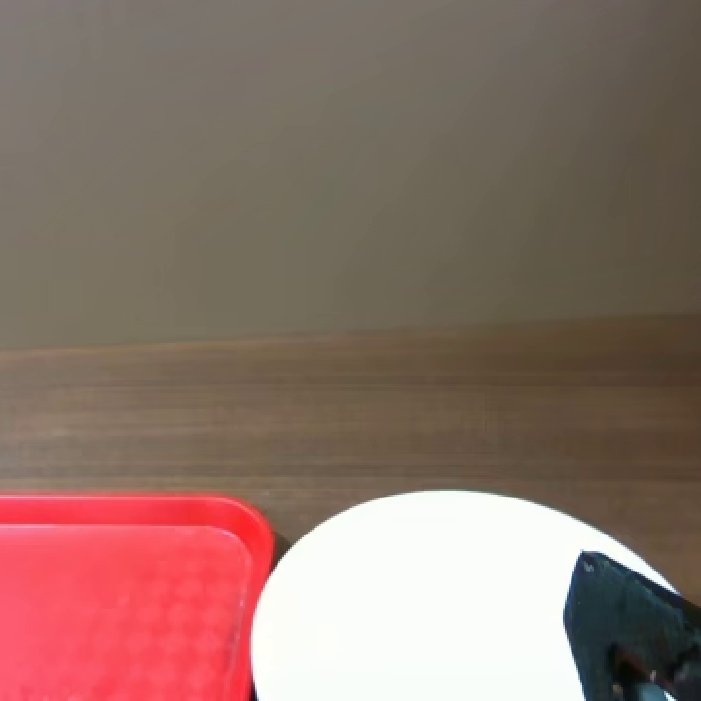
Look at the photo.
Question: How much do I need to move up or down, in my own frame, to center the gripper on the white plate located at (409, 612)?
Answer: Down 6.8 inches

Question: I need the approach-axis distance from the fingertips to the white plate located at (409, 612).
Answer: Roughly 6.1 inches

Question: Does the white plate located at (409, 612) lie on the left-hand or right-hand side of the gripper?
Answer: Right

